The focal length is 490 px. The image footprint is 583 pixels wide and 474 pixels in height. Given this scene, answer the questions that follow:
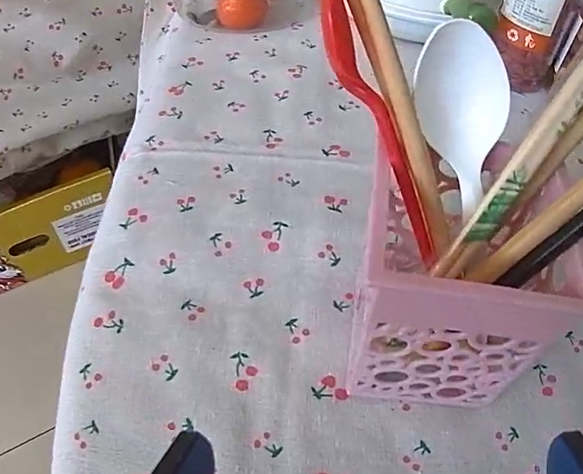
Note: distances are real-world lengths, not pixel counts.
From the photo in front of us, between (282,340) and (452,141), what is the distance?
0.121 meters

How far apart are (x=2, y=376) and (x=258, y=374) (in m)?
0.483

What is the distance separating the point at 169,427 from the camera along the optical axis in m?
0.203

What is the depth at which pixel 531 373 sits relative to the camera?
0.220 metres

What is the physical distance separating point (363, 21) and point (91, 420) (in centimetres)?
19.8

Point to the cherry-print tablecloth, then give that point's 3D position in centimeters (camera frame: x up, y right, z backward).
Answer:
(272, 253), at (-0.9, -1.0, -26.0)

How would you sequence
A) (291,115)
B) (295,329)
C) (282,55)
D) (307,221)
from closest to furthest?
(295,329)
(307,221)
(291,115)
(282,55)

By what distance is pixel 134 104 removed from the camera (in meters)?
0.544

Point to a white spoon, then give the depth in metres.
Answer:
[463,81], 0.159 metres

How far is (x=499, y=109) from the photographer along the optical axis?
6.36 inches

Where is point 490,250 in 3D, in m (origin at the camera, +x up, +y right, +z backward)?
(-0.004, 0.072, -0.171)

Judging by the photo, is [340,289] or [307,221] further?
[307,221]

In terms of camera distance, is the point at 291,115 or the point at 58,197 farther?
the point at 58,197

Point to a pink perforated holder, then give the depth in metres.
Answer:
[464, 326], 0.155 metres

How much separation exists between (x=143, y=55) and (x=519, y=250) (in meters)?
0.409

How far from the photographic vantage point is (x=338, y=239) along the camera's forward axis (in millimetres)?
266

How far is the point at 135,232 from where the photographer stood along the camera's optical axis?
265 millimetres

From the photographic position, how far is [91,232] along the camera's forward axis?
600 mm

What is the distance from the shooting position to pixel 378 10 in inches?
5.88

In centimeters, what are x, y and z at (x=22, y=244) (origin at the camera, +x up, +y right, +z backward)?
(0.3, -34.1, -55.5)

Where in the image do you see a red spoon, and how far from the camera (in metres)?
[339, 36], 0.149 metres
